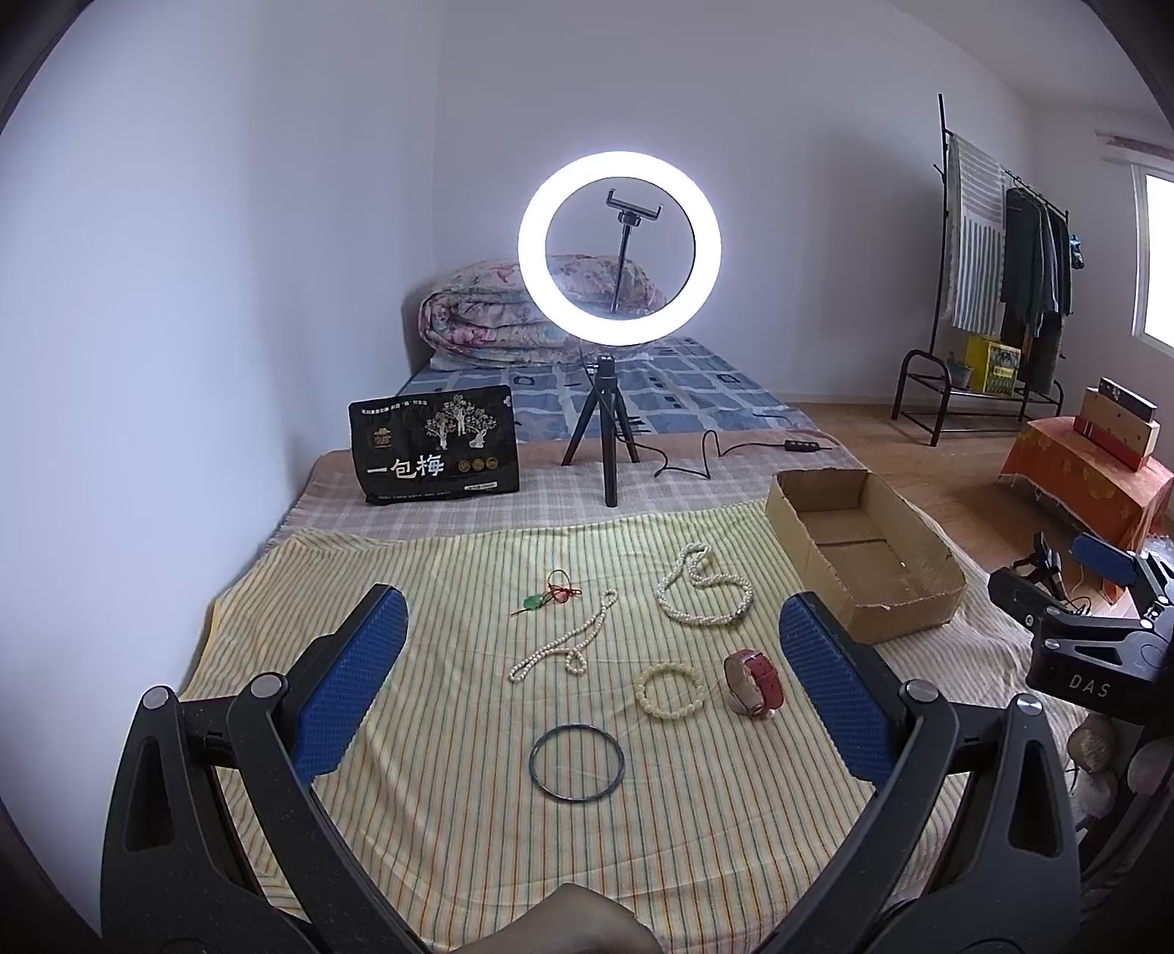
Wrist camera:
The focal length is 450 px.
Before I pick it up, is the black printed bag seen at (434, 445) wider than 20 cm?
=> no
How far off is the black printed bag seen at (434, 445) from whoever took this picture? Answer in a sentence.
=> The black printed bag seen at (434, 445) sits 60.2 cm from the camera.
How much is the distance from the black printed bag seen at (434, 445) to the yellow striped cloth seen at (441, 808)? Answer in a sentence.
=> The yellow striped cloth seen at (441, 808) lies at a distance from the black printed bag seen at (434, 445) of about 46.5 cm.
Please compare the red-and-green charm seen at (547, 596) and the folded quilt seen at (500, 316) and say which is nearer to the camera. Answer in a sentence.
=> Of the red-and-green charm seen at (547, 596) and the folded quilt seen at (500, 316), the one in front from the camera's view is the red-and-green charm.
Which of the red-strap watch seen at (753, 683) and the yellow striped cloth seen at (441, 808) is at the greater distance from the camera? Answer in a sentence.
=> Between the red-strap watch seen at (753, 683) and the yellow striped cloth seen at (441, 808), the greater distance from the camera belongs to the red-strap watch.
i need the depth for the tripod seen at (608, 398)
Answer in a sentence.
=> Seen from the camera, the tripod seen at (608, 398) lies at a depth of 62.4 cm.
